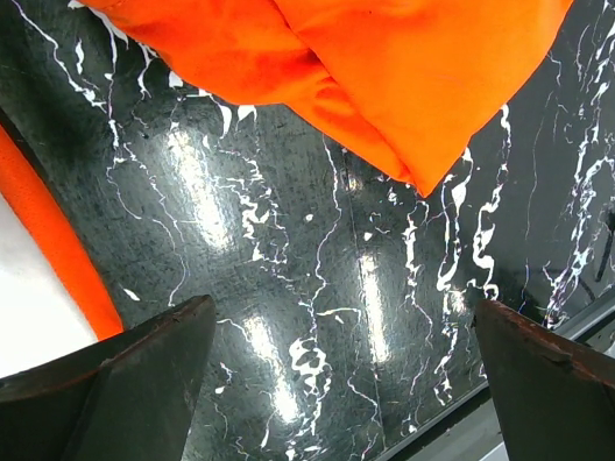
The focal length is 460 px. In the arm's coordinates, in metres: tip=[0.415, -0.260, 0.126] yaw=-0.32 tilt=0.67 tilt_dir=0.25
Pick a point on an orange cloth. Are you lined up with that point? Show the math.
Orange cloth: pixel (397, 54)
Spot straight below the gripper: (225, 189)
Error right in the image: about 0.077 m
Error up in the image: about 0.063 m
Image right, in the arm's axes = (cos(yaw), sin(yaw)) = (cos(-0.32), sin(-0.32)) = (0.949, -0.315)
Image up, in the arm's axes = (-sin(yaw), cos(yaw)) = (0.315, 0.949)
Move = error right * image right + error up * image up = 0.077 * (0.949, -0.315) + 0.063 * (0.315, 0.949) = (0.093, 0.036) m
Target = tip + move = (0.415, -0.260) + (0.093, 0.036) = (0.508, -0.224) m
Distance to move = sqrt(0.093^2 + 0.036^2) = 0.100 m
Lined up (within 0.02 m)? 0.100 >= 0.02, so no
